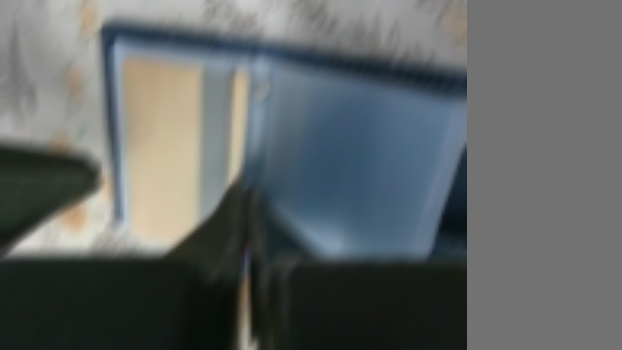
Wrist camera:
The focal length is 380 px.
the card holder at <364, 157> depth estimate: 0.118m.
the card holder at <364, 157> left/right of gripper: Right.
